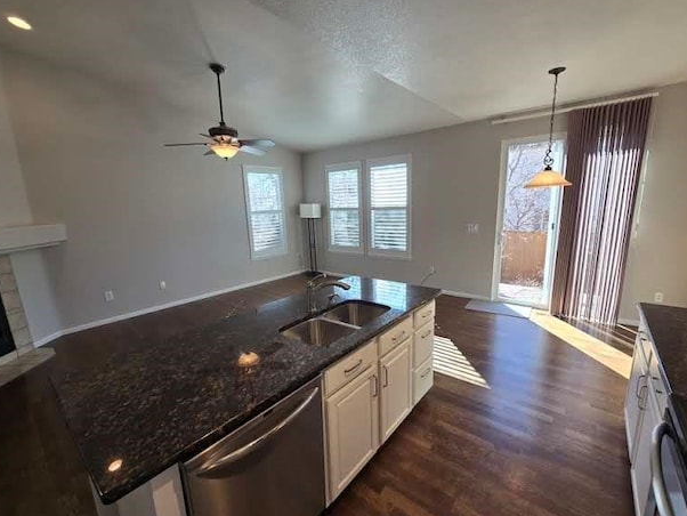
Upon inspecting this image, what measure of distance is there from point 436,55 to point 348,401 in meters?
2.60

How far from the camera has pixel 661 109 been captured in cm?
307

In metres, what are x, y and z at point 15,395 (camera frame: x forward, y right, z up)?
(2.61, -2.87, -1.21)

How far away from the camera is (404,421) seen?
2085 millimetres

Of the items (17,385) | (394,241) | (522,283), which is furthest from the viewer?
(394,241)

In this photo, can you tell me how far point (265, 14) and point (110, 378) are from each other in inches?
103

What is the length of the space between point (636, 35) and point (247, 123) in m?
4.64

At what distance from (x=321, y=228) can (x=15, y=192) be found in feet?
14.9

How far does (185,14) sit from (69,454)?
3.32m

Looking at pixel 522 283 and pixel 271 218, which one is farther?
pixel 271 218

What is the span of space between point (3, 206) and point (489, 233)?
232 inches

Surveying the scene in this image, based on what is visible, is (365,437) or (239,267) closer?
(365,437)

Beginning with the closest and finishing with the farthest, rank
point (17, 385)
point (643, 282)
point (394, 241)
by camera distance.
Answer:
point (17, 385) → point (643, 282) → point (394, 241)

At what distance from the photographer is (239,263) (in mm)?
5574

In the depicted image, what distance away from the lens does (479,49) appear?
227 centimetres

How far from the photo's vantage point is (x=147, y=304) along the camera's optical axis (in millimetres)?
4473

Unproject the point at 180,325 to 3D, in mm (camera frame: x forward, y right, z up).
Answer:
(3938, -2164, -906)

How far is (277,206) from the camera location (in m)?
6.18

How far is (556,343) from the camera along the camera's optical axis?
312 centimetres

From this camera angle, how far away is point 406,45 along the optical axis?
2205 millimetres

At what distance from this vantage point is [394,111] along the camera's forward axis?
158 inches

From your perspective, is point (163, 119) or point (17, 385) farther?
point (163, 119)

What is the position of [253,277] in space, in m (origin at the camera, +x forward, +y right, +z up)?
(5.85, -1.77, -0.40)
